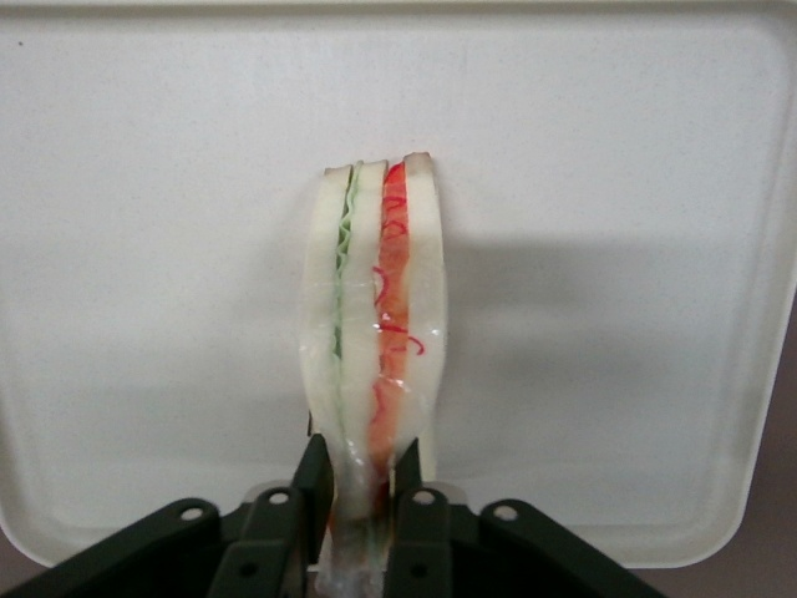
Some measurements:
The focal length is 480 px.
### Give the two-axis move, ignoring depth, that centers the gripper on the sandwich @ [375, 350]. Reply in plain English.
Correction is 0.004 m to the right and 0.040 m up.

